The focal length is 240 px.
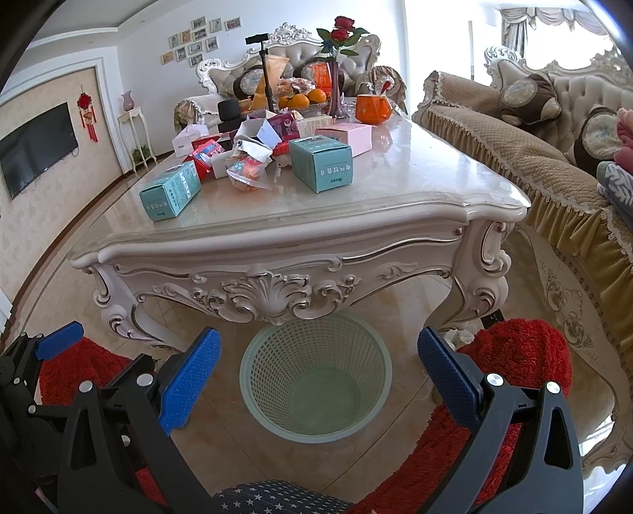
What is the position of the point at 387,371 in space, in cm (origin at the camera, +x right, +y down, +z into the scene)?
(10.6, 17.6, 34.3)

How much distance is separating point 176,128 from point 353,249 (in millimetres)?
1903

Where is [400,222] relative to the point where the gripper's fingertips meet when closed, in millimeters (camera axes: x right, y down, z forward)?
(85, -77, 119)

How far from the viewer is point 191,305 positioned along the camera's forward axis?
0.36m

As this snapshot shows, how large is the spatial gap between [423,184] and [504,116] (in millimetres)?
1377

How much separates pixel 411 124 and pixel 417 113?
104.2cm

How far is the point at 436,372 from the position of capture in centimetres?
9.2

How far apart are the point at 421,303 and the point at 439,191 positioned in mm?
520

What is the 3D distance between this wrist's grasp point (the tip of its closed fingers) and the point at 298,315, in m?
0.24

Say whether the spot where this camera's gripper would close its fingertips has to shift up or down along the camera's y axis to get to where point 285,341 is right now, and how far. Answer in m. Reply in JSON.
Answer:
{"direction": "down", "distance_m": 0.126}

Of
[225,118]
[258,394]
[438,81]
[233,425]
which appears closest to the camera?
[258,394]

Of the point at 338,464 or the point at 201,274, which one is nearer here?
the point at 201,274

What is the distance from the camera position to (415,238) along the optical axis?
0.31 m

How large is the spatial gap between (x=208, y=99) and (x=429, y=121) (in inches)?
63.98

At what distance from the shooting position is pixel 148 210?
0.25m

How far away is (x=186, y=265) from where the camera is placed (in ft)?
0.97

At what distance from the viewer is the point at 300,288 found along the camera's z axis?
1.094 ft

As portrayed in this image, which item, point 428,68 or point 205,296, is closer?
point 205,296

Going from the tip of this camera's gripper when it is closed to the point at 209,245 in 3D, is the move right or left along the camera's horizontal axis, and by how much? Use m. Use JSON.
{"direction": "left", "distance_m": 0.119}

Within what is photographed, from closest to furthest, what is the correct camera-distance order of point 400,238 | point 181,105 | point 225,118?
point 400,238 → point 225,118 → point 181,105

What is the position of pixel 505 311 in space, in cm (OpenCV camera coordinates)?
(61.5, 17.2, 61.9)

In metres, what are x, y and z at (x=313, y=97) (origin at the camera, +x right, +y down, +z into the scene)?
(-0.022, -0.568, 0.710)

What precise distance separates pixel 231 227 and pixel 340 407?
0.47m

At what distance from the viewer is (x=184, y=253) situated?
25.0 cm

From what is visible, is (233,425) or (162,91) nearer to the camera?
(233,425)

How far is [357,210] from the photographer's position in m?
0.24

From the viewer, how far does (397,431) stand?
1.427 feet
